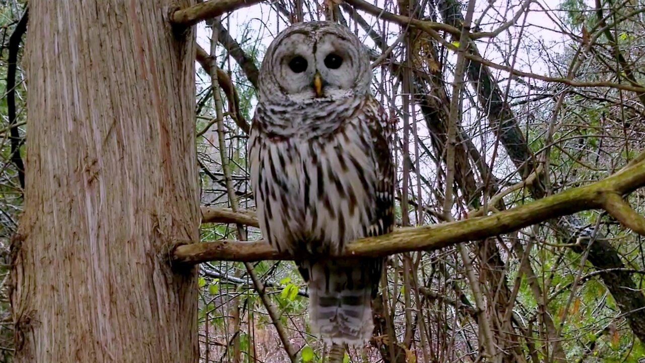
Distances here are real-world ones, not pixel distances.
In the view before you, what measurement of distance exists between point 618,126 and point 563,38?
0.79 meters

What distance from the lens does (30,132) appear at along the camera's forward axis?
2.06 metres

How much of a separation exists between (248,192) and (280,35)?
70.7 inches

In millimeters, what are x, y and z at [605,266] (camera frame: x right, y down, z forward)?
(1960, 587, 4367)

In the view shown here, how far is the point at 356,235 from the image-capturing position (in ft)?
7.45

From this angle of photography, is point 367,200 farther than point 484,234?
Yes

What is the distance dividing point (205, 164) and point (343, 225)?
233 cm

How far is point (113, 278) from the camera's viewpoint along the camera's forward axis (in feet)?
6.37

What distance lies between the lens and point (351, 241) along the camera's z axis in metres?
2.22

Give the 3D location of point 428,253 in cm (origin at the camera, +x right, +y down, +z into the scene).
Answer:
(64, 44, 381)

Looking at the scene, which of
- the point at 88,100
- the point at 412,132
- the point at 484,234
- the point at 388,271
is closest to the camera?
the point at 484,234

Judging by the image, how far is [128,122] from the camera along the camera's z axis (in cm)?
202

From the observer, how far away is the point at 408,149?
339 cm

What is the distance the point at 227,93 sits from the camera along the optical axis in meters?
3.10

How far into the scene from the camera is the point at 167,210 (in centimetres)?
205

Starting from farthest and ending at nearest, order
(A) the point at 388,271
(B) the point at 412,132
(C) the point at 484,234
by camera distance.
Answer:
(A) the point at 388,271
(B) the point at 412,132
(C) the point at 484,234

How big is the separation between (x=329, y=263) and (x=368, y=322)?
329mm

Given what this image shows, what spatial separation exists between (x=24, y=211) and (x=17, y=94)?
2030mm

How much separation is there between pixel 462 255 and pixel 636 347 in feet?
7.79

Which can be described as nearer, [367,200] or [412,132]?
[367,200]

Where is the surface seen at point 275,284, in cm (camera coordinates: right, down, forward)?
(-32, 71, 435)

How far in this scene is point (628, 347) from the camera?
462 cm

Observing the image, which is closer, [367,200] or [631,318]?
[367,200]
